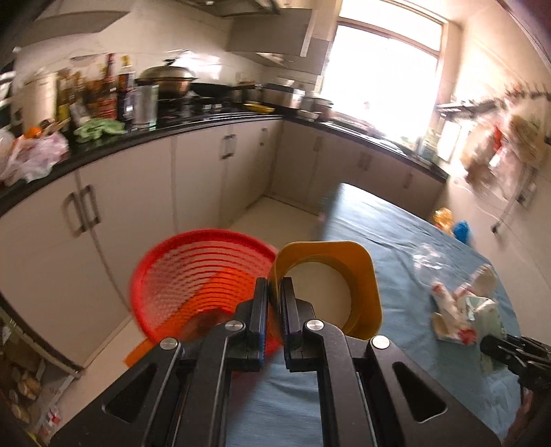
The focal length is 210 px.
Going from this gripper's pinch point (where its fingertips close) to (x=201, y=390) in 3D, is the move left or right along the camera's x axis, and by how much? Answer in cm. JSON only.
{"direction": "left", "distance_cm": 2.0}

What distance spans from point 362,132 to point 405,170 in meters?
0.610

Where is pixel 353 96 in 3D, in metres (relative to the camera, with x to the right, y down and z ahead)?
(0.804, -1.345, 1.728)

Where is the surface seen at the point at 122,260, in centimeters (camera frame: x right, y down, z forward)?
(-56.7, 12.0, 63.5)

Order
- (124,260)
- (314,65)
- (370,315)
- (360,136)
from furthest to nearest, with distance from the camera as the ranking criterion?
1. (314,65)
2. (360,136)
3. (124,260)
4. (370,315)

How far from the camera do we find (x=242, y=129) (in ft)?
3.559

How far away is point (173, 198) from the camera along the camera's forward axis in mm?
810

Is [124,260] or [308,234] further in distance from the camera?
[308,234]

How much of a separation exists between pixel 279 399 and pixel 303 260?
13.6cm

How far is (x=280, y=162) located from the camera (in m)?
1.759

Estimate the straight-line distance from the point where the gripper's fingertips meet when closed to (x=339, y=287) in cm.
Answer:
4.3

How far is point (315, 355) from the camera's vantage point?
6.6cm

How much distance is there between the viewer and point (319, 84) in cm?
175.1

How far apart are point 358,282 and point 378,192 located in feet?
5.417

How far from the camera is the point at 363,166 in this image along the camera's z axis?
150.3 centimetres

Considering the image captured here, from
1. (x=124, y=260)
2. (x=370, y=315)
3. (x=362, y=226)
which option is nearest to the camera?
(x=370, y=315)

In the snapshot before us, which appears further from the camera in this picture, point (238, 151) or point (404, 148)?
point (404, 148)

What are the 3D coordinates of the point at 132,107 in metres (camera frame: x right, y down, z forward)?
(-0.492, -0.423, 0.524)

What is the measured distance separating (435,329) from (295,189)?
168.1 cm

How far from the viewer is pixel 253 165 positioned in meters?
1.429

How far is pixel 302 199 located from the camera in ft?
6.071

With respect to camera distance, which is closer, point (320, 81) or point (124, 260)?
point (124, 260)

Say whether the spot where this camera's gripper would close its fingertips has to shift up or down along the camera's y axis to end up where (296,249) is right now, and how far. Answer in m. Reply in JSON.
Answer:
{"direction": "up", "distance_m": 0.023}

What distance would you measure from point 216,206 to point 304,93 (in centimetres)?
140.7

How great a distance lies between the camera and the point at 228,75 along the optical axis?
1.435 meters

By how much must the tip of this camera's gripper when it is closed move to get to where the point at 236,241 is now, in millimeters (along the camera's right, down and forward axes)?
(-57, -15, 188)

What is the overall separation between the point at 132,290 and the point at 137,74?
1.186 metres
